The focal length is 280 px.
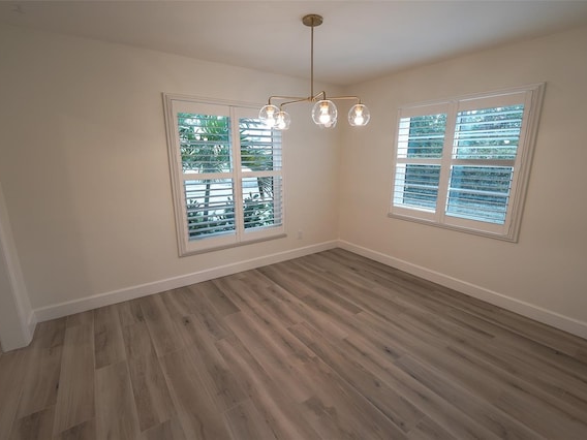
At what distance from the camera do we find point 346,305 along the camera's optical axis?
299 centimetres

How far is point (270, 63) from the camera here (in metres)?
3.22

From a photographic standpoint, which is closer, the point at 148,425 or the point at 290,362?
the point at 148,425

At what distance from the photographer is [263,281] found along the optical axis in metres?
3.57

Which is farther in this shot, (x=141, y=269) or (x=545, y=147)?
(x=141, y=269)

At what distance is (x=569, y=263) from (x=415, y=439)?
2171mm

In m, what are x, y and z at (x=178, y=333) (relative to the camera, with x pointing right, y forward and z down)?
(-1.05, 2.54, 1.03)

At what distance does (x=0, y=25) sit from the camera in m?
2.25

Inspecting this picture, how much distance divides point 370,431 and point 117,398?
1.64m

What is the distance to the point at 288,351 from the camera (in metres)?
2.29

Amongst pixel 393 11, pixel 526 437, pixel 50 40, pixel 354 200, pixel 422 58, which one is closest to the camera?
pixel 526 437

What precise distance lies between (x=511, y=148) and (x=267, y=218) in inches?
114

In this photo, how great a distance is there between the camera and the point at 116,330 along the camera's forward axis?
8.49 feet

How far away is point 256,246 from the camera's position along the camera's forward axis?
3951mm

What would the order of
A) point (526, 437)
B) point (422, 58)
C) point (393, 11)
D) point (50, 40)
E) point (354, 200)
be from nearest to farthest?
point (526, 437), point (393, 11), point (50, 40), point (422, 58), point (354, 200)

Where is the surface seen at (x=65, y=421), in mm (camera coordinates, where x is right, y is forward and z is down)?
(-1374, 1698, 1220)

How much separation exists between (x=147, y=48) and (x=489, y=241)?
405 cm

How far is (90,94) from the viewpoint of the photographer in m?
2.62

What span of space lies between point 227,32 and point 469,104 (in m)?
2.50

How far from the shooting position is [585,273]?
92.9 inches

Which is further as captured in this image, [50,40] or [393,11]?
[50,40]

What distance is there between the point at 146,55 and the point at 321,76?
2120mm

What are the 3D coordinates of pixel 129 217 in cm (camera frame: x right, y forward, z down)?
(-174, 298, -3)
